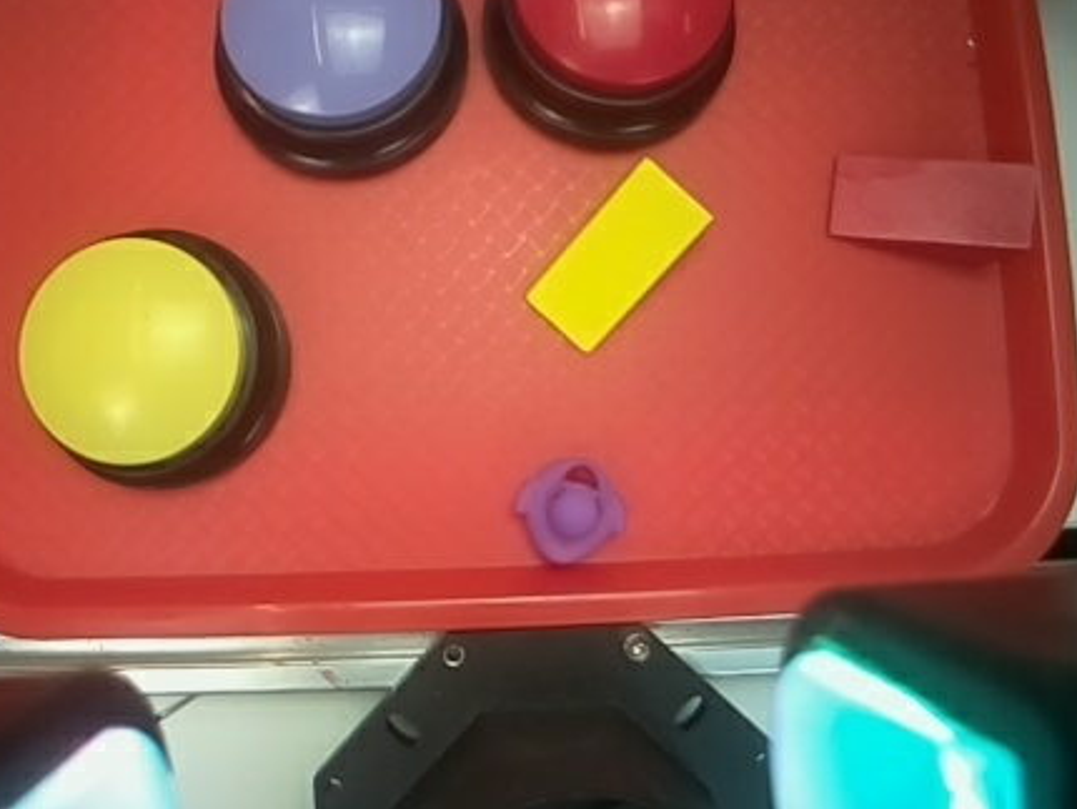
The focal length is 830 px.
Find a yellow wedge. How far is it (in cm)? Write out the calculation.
Position in the image: (619, 254)
Edges: (553, 327), (680, 188)
Apparent size = √((680 − 553)² + (327 − 188)²) = 188 px
Actual size ≈ 6.2 cm
Distance from the camera = focal length × actual size / apparent size = 830 × 6.2 / 188 = 27.4 cm
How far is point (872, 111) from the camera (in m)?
0.299
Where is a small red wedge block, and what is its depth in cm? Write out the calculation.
Position in the image: (932, 201)
Edges: (833, 197), (1038, 208)
Apparent size = √((1038 − 833)² + (208 − 197)²) = 205 px
Actual size ≈ 6.8 cm
Distance from the camera = focal length × actual size / apparent size = 830 × 6.8 / 205 = 27.5 cm
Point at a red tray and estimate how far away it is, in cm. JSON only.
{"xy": [51, 111], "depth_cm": 29.0}
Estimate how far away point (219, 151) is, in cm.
29.1
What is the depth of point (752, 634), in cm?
28.4
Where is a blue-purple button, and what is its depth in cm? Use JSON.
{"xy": [336, 26], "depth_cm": 25.8}
